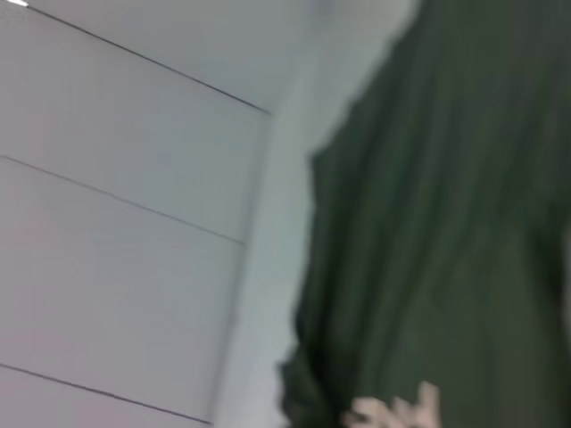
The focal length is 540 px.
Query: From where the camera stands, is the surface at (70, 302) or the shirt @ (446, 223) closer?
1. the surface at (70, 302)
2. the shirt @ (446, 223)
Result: 2
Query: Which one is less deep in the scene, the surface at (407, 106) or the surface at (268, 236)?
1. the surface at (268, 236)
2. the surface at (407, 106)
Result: 2
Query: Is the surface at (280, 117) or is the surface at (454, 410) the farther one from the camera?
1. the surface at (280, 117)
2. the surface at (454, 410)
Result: 1
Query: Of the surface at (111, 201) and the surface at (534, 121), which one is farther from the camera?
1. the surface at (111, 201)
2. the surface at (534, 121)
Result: 1
